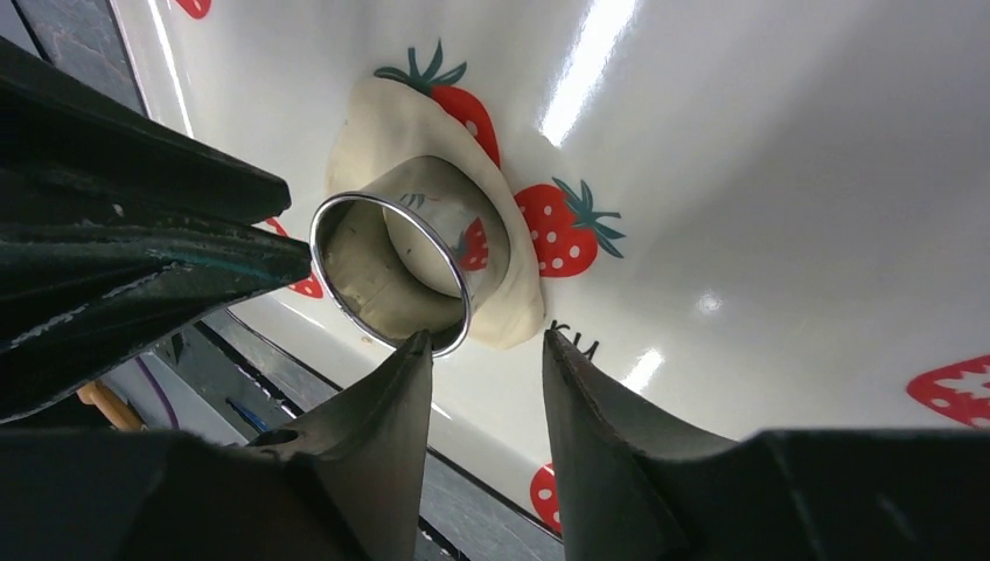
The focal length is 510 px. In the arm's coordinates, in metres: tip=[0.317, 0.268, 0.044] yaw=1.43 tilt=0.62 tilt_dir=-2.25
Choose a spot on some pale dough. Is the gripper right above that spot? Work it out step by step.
Pale dough: at (397, 129)
Where the gripper would land: (536, 290)
Gap right in the image ≈ -0.054 m
Gap up in the image ≈ 0.046 m
Image right, in the arm's axes = (cos(yaw), sin(yaw)) = (cos(1.43), sin(1.43)) = (0.140, 0.990)
Image up, in the arm's axes = (-sin(yaw), cos(yaw)) = (-0.990, 0.140)
Move = gap right · image right + gap up · image up = -0.054 · (0.140, 0.990) + 0.046 · (-0.990, 0.140) = (-0.053, -0.047) m
Goal = tip + move = (0.317, 0.268) + (-0.053, -0.047) = (0.264, 0.221) m
Distance to move = √((-0.053)² + (-0.047)²) = 0.071 m
Lined up (within 0.02 m)? 0.071 ≥ 0.02, so no
